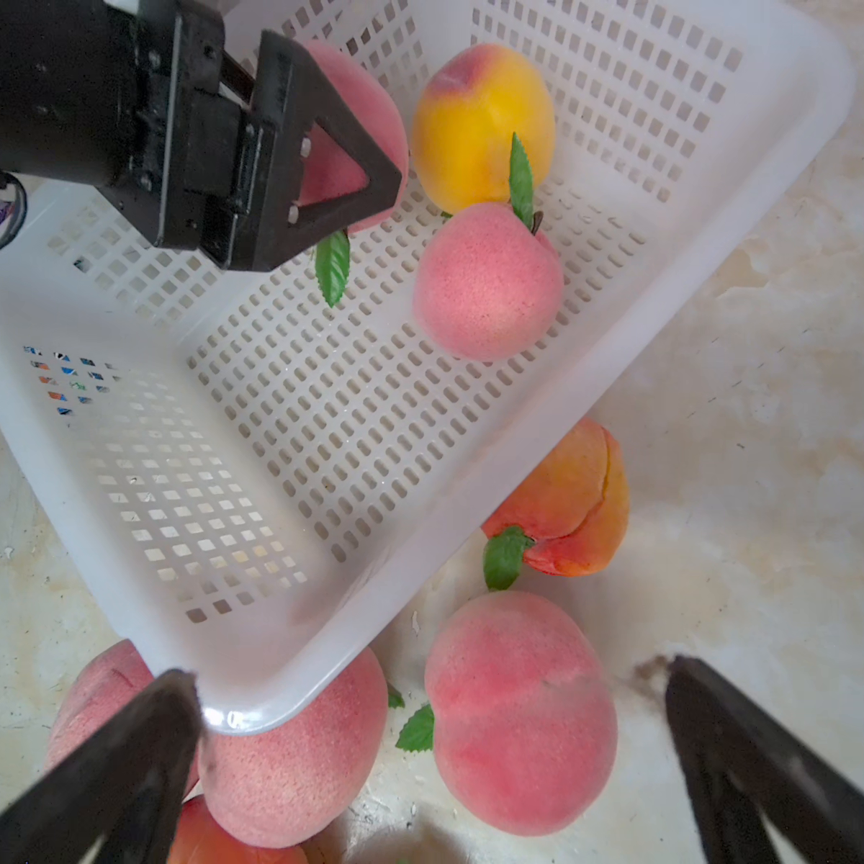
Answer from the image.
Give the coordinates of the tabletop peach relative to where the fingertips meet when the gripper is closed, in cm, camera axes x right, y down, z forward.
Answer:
(3.2, 5.1, 8.5)
